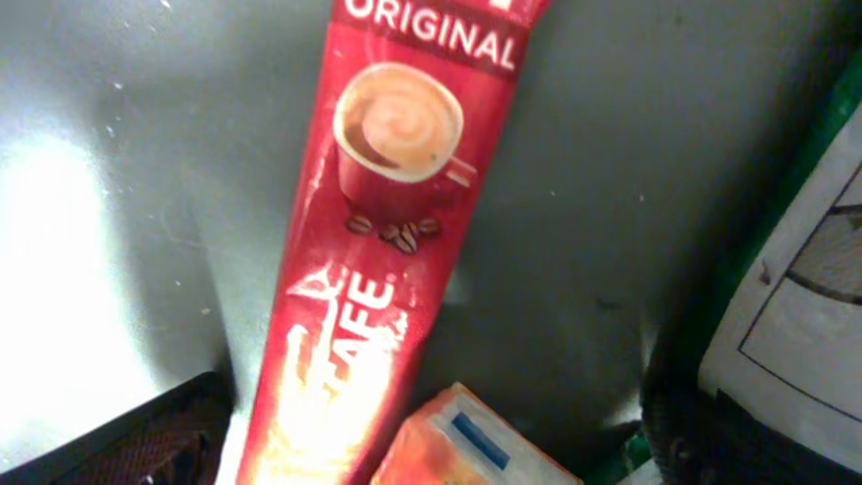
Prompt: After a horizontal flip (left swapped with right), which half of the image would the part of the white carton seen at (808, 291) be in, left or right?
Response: left

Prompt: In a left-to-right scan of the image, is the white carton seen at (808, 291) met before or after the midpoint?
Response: after

